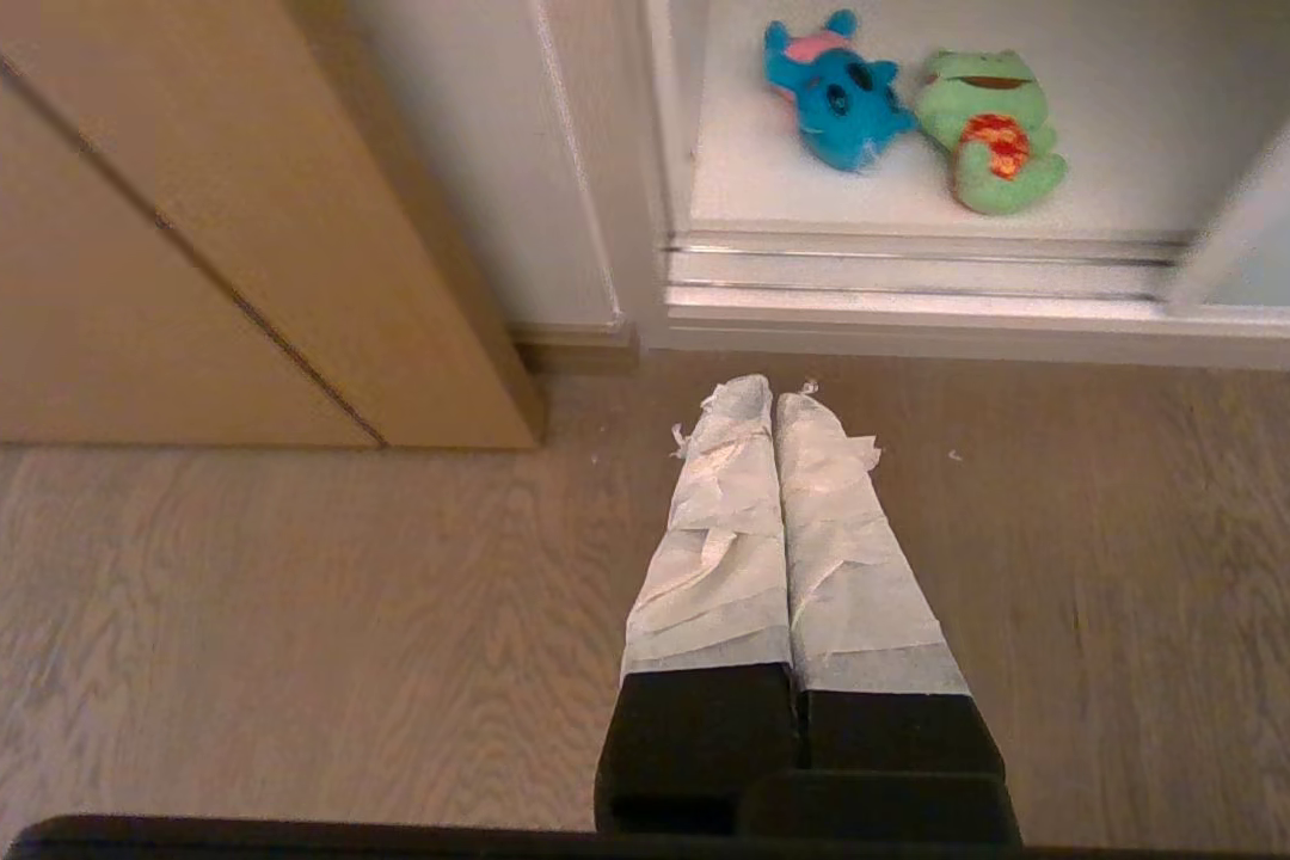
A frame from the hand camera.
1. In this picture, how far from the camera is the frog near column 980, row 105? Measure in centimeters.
76.0
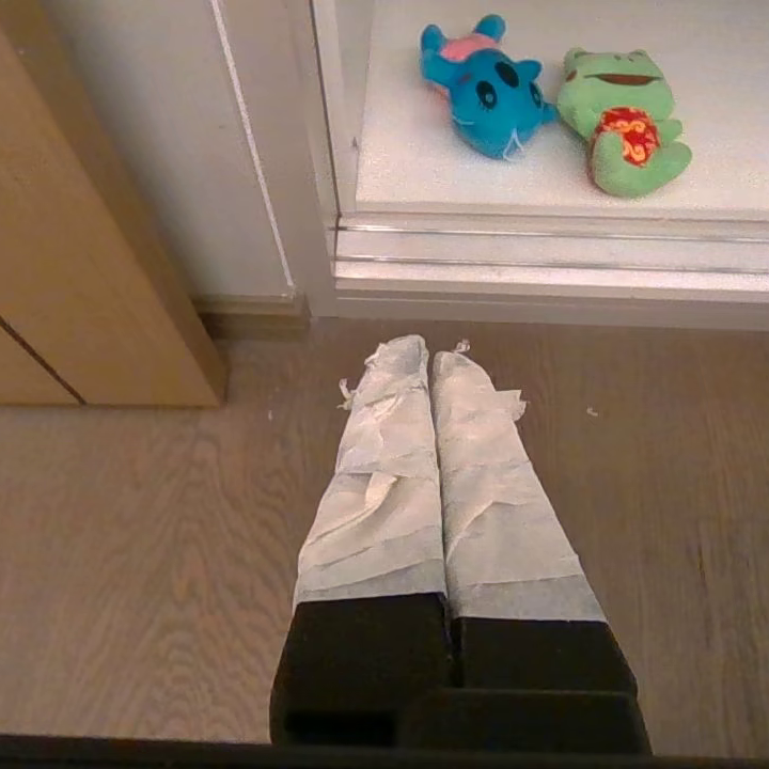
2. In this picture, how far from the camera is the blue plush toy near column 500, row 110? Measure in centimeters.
76.9
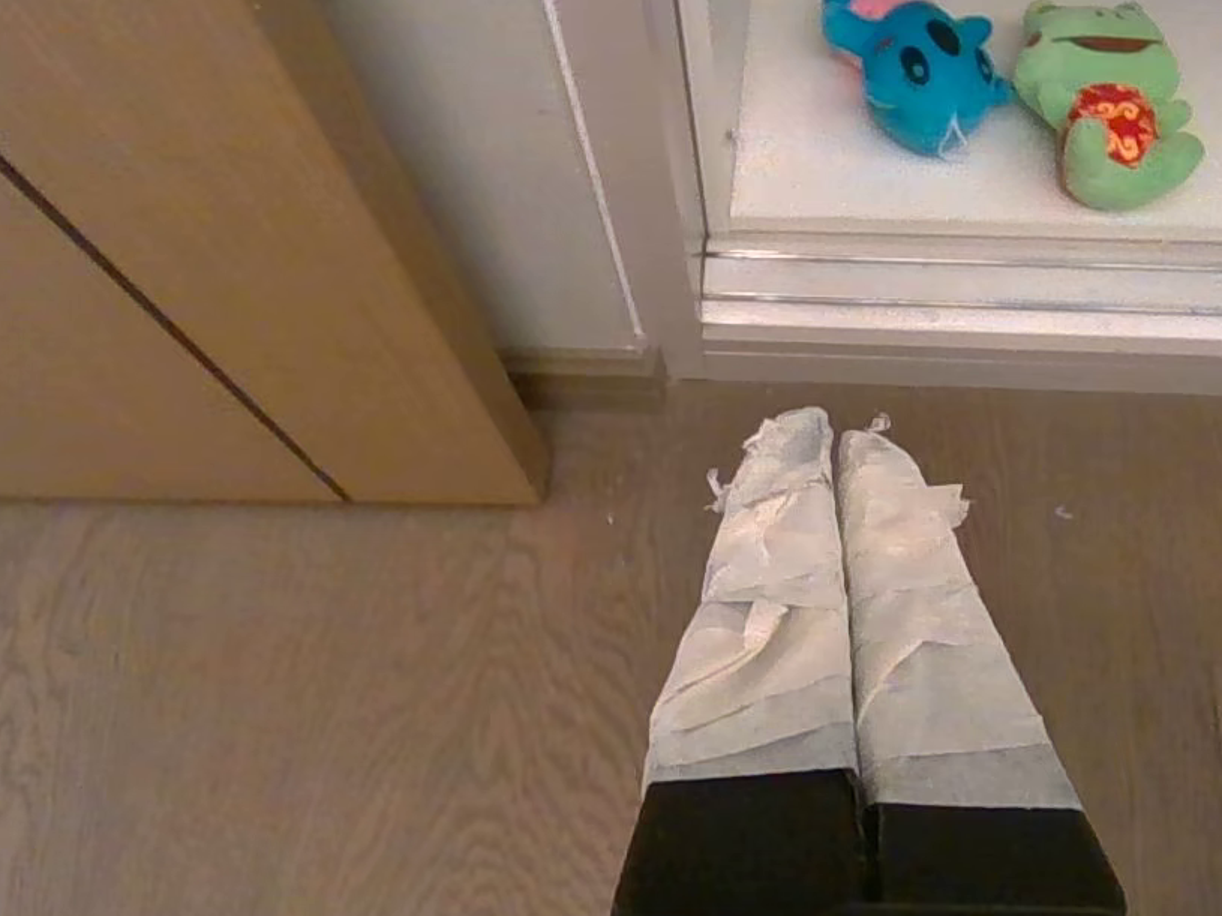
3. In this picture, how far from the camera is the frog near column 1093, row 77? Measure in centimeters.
76.0
